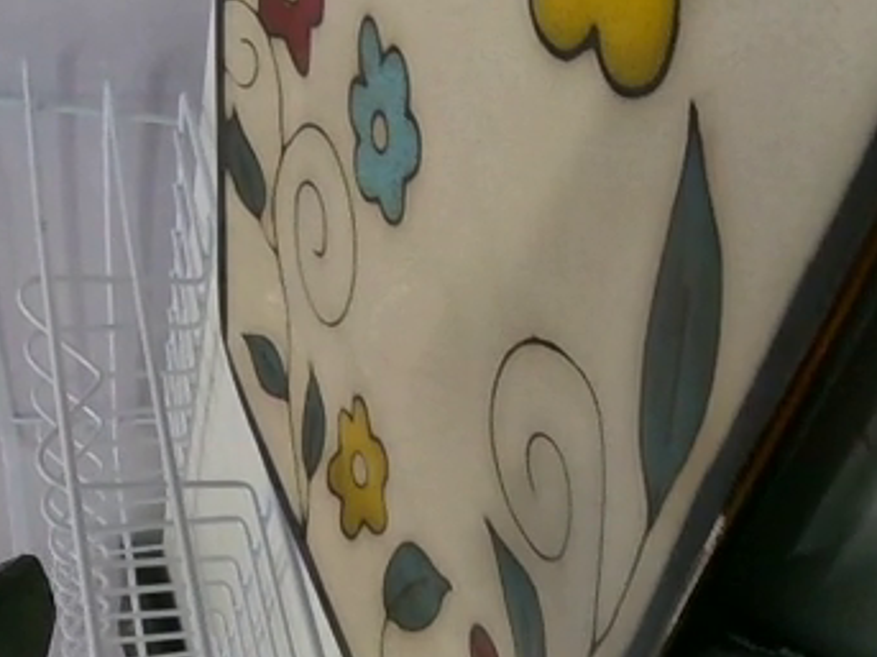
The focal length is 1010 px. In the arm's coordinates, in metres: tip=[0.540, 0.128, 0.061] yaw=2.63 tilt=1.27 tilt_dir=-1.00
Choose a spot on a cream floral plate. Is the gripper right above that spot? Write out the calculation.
Cream floral plate: pixel (581, 118)
Where the gripper would land: (537, 555)
Error right in the image ~ 0.004 m
Error up in the image ~ 0.066 m
Image right, in the arm's axes = (cos(yaw), sin(yaw)) = (cos(2.63), sin(2.63)) = (-0.872, 0.490)
Image up, in the arm's axes = (-sin(yaw), cos(yaw)) = (-0.490, -0.872)
Move = error right * image right + error up * image up = 0.004 * (-0.872, 0.490) + 0.066 * (-0.490, -0.872) = (-0.036, -0.056) m
Goal = tip + move = (0.540, 0.128) + (-0.036, -0.056) = (0.504, 0.072) m
Length of the move = sqrt((-0.036)**2 + (-0.056)**2) = 0.067 m
Lined up (within 0.02 m)? 0.067 >= 0.02, so no
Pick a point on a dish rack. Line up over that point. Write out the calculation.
Dish rack: pixel (88, 336)
Where the gripper would land: (537, 555)
Error right in the image ~ -0.393 m
Error up in the image ~ -0.069 m, ignoring height (the point only appears above the landing spot because of the viewpoint)
Image right, in the arm's axes = (cos(yaw), sin(yaw)) = (cos(2.63), sin(2.63)) = (-0.872, 0.490)
Image up, in the arm's axes = (-sin(yaw), cos(yaw)) = (-0.490, -0.872)
Move = error right * image right + error up * image up = -0.393 * (-0.872, 0.490) + (-0.069) * (-0.490, -0.872) = (0.377, -0.132) m
Goal = tip + move = (0.540, 0.128) + (0.377, -0.132) = (0.917, -0.004) m
Length of the move = sqrt(0.377**2 + (-0.132)**2) = 0.399 m
Lined up before the move (within 0.02 m)? 0.399 >= 0.02, so no
